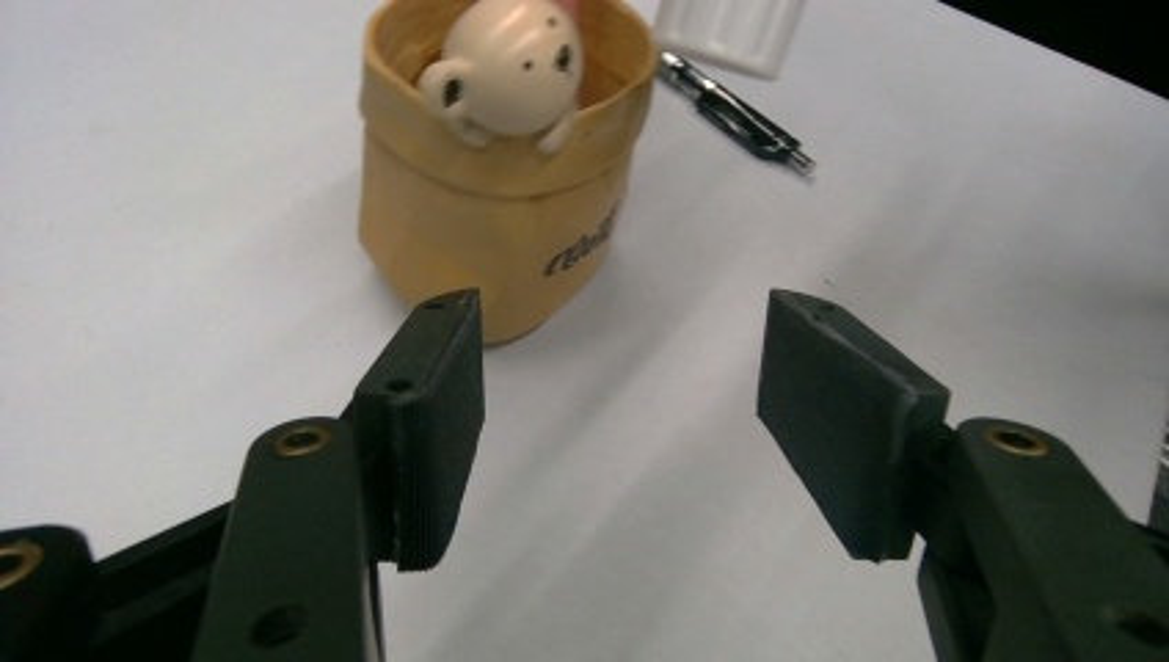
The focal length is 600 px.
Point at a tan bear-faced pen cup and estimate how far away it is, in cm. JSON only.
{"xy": [489, 216], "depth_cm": 14.3}
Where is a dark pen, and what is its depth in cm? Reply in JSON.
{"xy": [732, 117], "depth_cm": 26.4}
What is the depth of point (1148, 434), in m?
0.20
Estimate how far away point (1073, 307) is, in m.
0.23
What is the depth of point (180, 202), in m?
0.20
